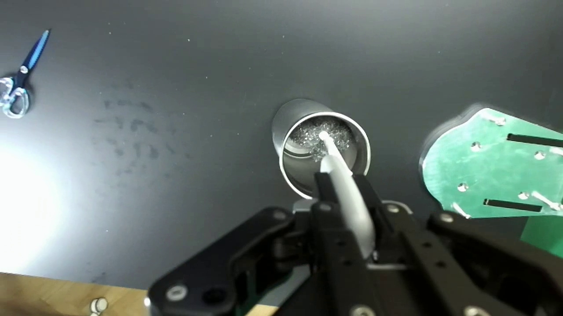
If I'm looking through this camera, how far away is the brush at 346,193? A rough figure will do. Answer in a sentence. The range from the camera to the brush at 346,193 is 14 cm.
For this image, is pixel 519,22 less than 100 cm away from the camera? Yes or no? Yes
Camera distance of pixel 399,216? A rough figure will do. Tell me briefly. From the lens, pixel 399,216 is about 12 cm away.
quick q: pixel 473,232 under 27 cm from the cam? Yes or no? Yes
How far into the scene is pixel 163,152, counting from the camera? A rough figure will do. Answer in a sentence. Seen from the camera, pixel 163,152 lies at a depth of 55 cm.
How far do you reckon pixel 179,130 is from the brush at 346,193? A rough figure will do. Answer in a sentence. The Euclidean distance from pixel 179,130 to the brush at 346,193 measures 45 cm.
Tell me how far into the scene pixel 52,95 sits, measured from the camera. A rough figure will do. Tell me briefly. The camera's distance to pixel 52,95 comes out to 53 cm.
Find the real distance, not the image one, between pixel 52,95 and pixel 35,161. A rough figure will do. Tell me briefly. Pixel 52,95 and pixel 35,161 are 13 cm apart.
